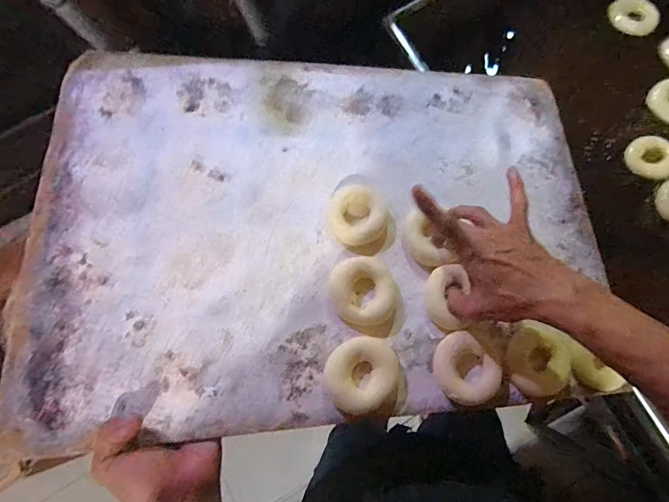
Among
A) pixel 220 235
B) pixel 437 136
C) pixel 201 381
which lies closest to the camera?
pixel 201 381

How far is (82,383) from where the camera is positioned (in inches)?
14.49

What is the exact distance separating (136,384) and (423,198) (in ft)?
0.99

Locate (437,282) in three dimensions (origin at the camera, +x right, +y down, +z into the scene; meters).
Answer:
(0.109, 0.033, 0.412)

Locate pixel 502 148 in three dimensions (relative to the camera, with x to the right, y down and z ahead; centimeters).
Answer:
(21.7, -13.3, 49.7)

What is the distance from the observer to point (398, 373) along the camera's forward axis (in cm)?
38.3

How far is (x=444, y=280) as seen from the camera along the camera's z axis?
0.41 m

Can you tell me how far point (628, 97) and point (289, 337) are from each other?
615 millimetres

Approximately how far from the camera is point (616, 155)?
55.5cm

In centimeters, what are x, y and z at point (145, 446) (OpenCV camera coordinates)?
(-15.7, 16.5, 35.2)

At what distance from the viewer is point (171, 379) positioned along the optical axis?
374 millimetres

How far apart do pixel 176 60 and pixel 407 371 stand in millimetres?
447

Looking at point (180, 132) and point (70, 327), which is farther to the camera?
point (180, 132)

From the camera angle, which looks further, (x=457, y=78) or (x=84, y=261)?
(x=457, y=78)

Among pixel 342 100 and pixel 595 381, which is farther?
pixel 342 100

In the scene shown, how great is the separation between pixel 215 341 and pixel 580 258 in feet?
1.37

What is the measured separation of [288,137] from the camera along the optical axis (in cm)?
47.3

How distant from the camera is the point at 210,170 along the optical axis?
0.45 metres

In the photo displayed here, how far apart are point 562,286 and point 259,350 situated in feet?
0.91

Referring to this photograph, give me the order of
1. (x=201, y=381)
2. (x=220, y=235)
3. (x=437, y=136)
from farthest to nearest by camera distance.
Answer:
(x=437, y=136)
(x=220, y=235)
(x=201, y=381)

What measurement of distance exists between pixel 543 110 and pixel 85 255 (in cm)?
57.0

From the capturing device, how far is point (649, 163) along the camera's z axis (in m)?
0.54

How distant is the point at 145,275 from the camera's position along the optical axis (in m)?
0.41
